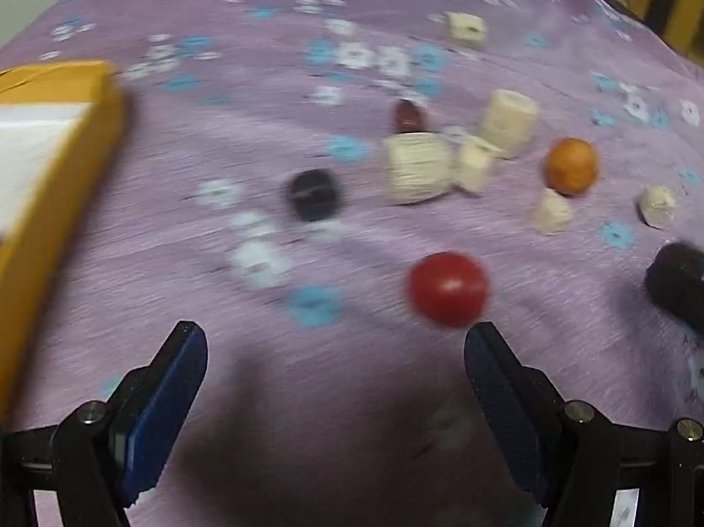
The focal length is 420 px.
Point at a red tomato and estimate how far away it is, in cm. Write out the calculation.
Position in the image: (448, 289)
Edges: (431, 321), (462, 254)
Apparent size = sqrt((462 - 431)^2 + (321 - 254)^2) = 74 px
Real size: about 2.7 cm
Depth = focal length * real size / apparent size = 420 * 2.7 / 74 = 15.3 cm
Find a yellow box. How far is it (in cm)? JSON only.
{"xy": [62, 191], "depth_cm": 16.7}
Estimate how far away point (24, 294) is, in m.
0.137
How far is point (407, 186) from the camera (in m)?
0.185
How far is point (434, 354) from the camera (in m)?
0.149
